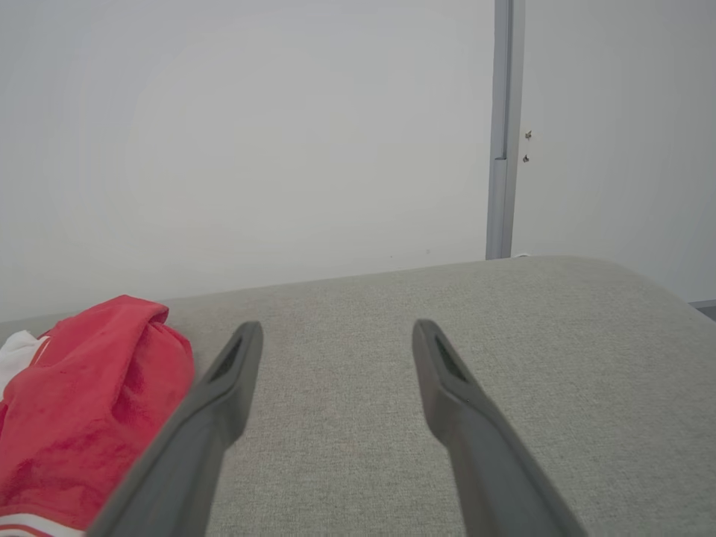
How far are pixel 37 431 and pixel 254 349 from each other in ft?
0.700

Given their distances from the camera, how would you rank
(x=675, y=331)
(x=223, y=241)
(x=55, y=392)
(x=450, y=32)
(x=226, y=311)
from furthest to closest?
(x=223, y=241)
(x=450, y=32)
(x=226, y=311)
(x=675, y=331)
(x=55, y=392)

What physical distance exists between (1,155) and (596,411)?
83.4cm

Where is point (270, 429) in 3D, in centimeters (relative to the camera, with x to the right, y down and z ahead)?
(-6.3, 11.6, 26.1)

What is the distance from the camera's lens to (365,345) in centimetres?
33.7

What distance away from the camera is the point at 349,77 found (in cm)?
54.4

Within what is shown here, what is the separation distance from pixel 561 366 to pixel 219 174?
1.730 feet

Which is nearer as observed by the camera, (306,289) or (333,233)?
(306,289)

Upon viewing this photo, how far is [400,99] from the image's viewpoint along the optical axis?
563 mm

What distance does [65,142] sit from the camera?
54.1cm

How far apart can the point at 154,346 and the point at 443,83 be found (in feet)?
1.718

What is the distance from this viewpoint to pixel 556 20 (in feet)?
1.906

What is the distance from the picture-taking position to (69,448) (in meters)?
0.198

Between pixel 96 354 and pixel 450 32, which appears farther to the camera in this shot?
pixel 450 32

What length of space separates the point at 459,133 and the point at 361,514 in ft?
1.768

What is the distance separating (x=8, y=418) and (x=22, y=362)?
0.069 m

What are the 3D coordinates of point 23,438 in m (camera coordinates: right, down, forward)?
(-0.203, 0.104, 0.204)

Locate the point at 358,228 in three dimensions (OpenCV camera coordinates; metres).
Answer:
(0.000, -0.068, 0.637)

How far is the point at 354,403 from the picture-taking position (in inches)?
10.90

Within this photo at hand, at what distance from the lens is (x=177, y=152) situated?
563mm

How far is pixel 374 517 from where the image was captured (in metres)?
0.208

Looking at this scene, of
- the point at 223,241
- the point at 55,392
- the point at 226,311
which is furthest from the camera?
the point at 223,241

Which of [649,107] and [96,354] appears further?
[649,107]
